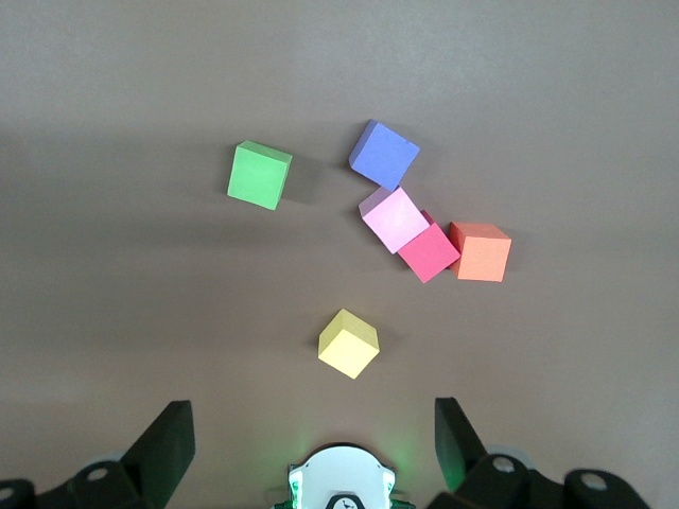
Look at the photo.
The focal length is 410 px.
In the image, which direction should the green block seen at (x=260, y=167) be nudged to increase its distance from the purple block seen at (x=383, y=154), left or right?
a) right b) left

b) left

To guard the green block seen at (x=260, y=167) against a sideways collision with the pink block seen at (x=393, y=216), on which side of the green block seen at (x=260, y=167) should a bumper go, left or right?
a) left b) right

b) right

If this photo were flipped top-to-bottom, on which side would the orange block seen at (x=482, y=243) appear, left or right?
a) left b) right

b) right

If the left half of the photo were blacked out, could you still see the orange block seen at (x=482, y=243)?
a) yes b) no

a) yes

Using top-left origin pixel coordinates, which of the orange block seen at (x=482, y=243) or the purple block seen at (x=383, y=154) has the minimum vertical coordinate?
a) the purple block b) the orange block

a) the purple block

